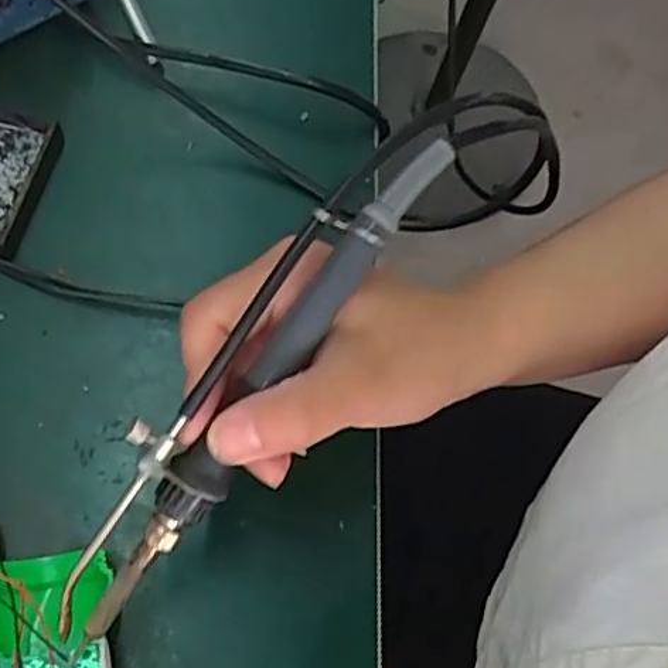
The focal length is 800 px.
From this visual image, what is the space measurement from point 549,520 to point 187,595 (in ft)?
0.477

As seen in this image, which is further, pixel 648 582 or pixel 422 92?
pixel 422 92

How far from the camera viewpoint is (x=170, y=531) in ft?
0.851

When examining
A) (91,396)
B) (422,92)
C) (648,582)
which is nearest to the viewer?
(648,582)

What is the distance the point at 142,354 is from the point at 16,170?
10.6cm

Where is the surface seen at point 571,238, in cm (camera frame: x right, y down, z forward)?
(9.3, -3.7, 34.2)

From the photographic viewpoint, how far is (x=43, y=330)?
0.353 metres

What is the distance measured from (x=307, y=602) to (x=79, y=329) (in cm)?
15.8

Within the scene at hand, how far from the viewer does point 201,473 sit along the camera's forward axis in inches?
10.01

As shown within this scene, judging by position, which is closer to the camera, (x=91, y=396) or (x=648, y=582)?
(x=648, y=582)

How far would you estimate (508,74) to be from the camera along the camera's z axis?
1.275 metres

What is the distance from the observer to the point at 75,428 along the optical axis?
0.338 m

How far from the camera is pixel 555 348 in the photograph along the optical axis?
0.318 m

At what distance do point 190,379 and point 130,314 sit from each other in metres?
0.119

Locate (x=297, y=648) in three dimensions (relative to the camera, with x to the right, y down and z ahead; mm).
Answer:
(-15, 131, 323)

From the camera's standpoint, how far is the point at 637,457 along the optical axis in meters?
0.275

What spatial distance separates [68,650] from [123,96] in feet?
0.875

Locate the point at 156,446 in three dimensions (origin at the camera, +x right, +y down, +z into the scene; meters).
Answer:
(-0.057, 0.036, 0.251)

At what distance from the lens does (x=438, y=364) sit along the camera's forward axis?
279mm

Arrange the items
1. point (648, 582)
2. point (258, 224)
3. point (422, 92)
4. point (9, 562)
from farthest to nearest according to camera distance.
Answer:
point (422, 92), point (258, 224), point (9, 562), point (648, 582)

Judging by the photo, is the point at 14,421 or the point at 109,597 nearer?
the point at 109,597

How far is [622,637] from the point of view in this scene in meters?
0.239
